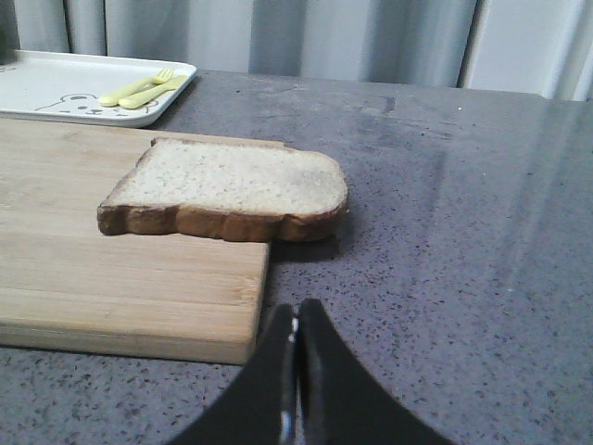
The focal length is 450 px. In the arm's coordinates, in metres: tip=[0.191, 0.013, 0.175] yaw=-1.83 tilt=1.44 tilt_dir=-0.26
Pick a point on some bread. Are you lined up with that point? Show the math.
Bread: pixel (233, 190)
Spot straight below the gripper: below the picture
Offset right in the picture ≈ -0.039 m
Offset up in the picture ≈ 0.159 m
Picture right, in the arm's axes = (cos(yaw), sin(yaw)) = (cos(-1.83), sin(-1.83)) = (-0.256, -0.967)
Picture up, in the arm's axes = (-sin(yaw), cos(yaw)) = (0.967, -0.256)
Move = offset right × picture right + offset up × picture up = -0.039 × (-0.256, -0.967) + 0.159 × (0.967, -0.256) = (0.164, -0.003) m
Target = tip + move = (0.191, 0.013) + (0.164, -0.003) = (0.355, 0.010) m
Distance to move = √(0.164² + (-0.003)²) = 0.164 m
Lined up (within 0.02 m)? 0.164 ≥ 0.02, so no
